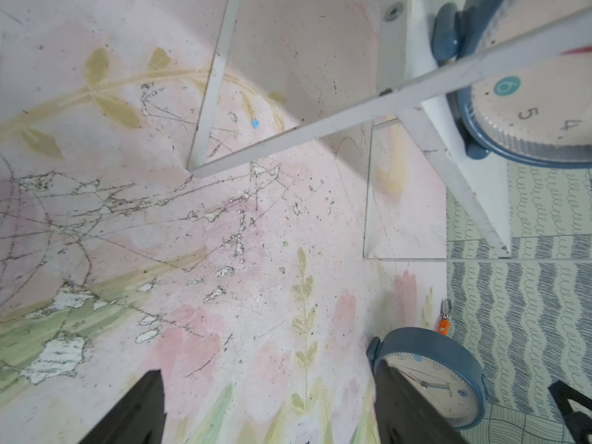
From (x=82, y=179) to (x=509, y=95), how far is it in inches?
9.34

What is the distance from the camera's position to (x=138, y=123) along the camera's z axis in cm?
18.7

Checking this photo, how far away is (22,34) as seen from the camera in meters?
0.143

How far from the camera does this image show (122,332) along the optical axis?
0.555 ft

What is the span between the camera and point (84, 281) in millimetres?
156

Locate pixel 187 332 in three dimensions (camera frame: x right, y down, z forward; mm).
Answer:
(-80, 76, 203)

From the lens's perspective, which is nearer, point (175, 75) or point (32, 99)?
point (32, 99)

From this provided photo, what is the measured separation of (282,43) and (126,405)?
1.100 ft

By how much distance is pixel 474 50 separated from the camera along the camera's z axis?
0.132 m

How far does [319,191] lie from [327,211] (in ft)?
0.087

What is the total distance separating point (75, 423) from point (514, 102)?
0.285 m

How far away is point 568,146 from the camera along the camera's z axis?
168 millimetres

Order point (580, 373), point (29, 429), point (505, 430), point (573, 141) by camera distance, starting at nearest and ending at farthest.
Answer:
point (29, 429)
point (573, 141)
point (580, 373)
point (505, 430)

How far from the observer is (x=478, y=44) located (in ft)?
0.428

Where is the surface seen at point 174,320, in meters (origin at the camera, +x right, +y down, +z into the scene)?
(-0.088, 0.066, 0.196)

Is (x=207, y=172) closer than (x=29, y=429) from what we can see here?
No

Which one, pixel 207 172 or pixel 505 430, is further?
pixel 505 430

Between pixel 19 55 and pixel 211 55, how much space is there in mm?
134

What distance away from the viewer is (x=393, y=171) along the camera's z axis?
52.6cm

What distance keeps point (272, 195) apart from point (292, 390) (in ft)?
0.603

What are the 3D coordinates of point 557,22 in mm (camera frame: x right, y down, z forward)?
(69, -50, 82)

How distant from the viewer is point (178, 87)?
0.698 feet

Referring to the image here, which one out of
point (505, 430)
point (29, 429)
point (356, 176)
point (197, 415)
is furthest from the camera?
point (505, 430)
